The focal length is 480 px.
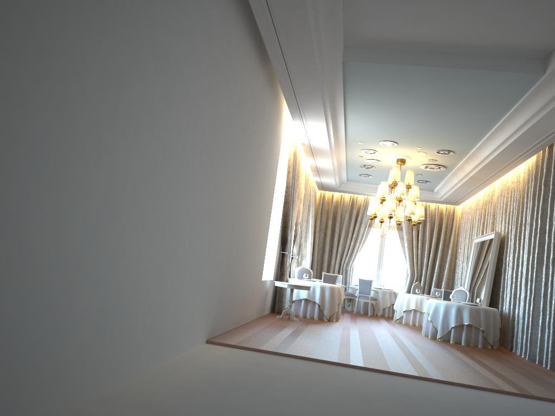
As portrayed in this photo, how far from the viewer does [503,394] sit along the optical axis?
5.63m

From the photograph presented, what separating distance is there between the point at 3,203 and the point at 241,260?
543cm

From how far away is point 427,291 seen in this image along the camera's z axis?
54.2 ft

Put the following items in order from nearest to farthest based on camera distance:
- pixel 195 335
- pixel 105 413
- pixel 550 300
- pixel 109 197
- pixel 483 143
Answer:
pixel 105 413, pixel 109 197, pixel 195 335, pixel 550 300, pixel 483 143

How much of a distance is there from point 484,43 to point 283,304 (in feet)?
23.1

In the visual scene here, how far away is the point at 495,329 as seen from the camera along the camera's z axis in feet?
34.0

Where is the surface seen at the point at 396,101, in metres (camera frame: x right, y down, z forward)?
(2.16, -1.93, 8.71)

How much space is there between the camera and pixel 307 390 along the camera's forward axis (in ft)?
14.9

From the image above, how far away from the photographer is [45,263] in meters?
2.79

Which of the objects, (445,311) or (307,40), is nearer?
(307,40)

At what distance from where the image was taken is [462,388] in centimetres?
568

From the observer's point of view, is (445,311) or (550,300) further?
(445,311)

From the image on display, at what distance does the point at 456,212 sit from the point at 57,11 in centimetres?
1611

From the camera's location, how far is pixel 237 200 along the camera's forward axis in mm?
6990

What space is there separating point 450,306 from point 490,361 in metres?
2.28

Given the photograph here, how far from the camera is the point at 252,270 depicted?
28.4 feet

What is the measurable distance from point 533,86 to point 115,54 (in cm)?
650

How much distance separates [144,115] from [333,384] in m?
3.21

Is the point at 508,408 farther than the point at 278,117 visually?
No

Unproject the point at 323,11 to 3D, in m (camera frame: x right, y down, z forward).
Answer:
(0.56, -2.41, 5.90)

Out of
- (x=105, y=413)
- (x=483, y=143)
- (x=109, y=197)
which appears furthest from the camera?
(x=483, y=143)

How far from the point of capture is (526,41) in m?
6.55

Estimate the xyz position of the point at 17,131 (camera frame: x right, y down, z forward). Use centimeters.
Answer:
(-132, -39, 244)
